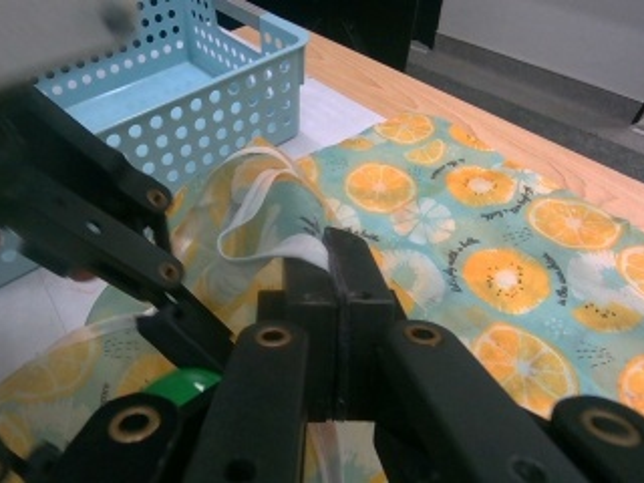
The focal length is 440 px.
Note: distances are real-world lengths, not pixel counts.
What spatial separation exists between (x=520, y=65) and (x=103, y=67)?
1551 mm

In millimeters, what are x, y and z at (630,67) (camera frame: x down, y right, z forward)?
(-510, 898, 1361)

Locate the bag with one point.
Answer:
[272, 228]

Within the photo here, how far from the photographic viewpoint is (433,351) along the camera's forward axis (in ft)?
0.23

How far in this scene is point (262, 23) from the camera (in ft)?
1.13

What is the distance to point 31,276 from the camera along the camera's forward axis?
0.28m

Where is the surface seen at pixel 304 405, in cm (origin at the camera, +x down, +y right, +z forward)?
(2.3, -0.3, 6.2)

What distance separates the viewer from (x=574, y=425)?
0.06 m

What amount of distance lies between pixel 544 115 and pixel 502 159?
1.33m

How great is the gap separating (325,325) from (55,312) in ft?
0.80

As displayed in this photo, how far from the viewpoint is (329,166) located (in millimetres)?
337

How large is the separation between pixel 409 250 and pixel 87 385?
19.8cm

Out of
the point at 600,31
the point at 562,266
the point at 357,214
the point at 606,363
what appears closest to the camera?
the point at 606,363

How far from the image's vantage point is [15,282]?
27.3cm

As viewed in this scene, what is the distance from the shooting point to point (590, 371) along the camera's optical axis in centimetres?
23.4

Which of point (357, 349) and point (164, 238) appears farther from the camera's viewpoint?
point (164, 238)

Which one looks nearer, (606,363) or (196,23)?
(606,363)

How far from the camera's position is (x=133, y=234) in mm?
114
